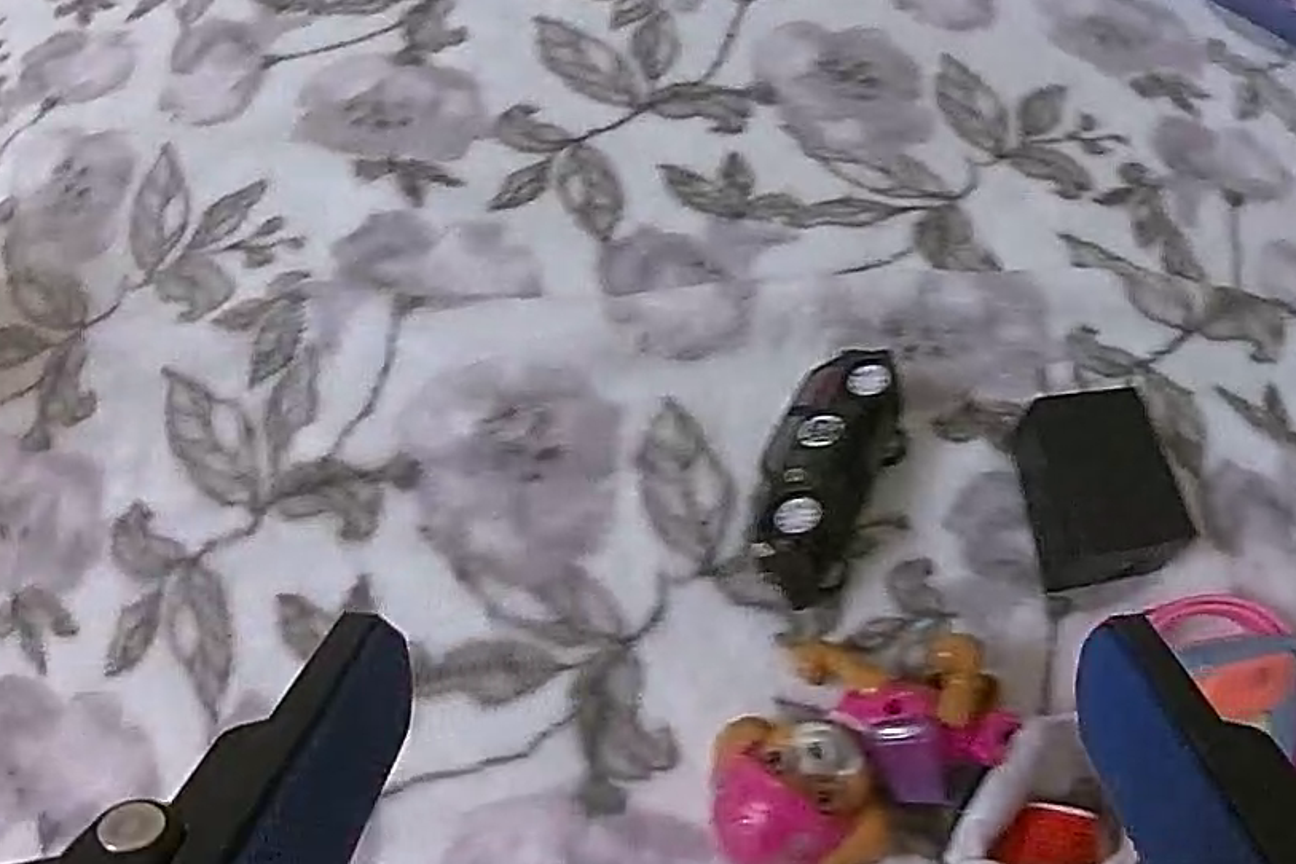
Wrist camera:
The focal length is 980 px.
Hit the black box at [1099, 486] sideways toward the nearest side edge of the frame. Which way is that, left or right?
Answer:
Right
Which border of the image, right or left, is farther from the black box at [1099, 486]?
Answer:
Left
